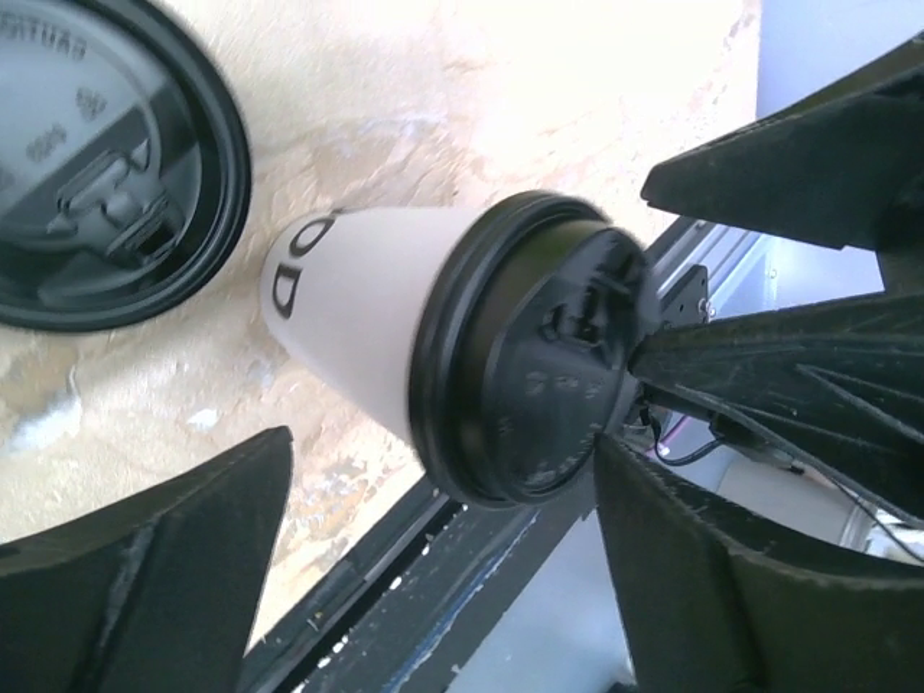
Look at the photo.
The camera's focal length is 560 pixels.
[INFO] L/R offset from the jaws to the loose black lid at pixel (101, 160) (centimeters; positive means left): 9.5
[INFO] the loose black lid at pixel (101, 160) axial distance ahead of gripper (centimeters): 6.4
